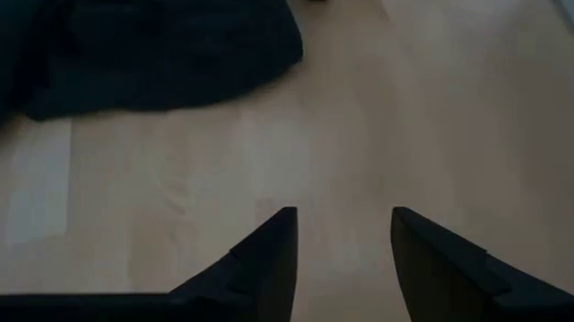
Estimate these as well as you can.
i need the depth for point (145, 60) Point (145, 60) sits about 26.9 centimetres away.
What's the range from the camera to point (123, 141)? Close to 27.3 centimetres.
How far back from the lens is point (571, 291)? Roughly 19.5 centimetres.
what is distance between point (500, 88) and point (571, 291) It comes to 14.1 centimetres.
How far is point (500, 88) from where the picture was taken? The depth is 24.8 centimetres.
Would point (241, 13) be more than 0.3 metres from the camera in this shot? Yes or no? no
